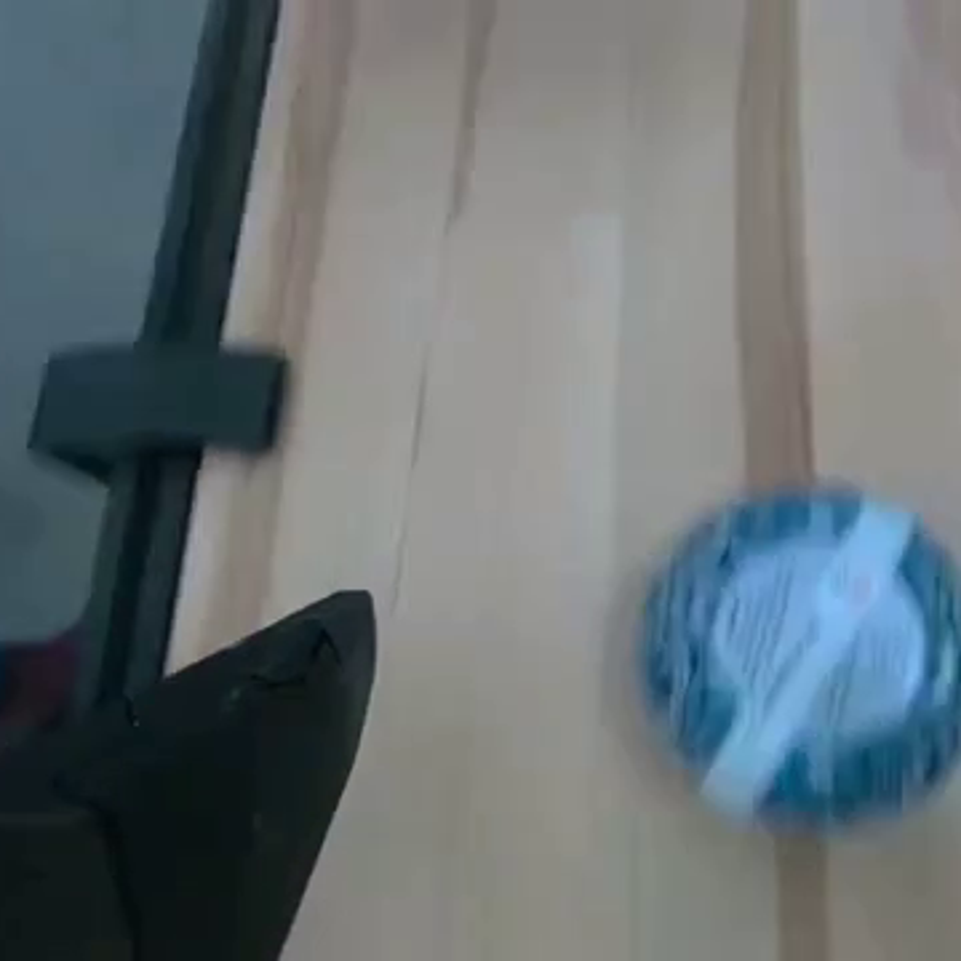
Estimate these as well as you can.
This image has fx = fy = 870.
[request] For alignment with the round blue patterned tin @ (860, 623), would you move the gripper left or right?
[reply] right
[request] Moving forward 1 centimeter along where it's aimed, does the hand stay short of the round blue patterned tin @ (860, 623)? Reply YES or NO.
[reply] YES
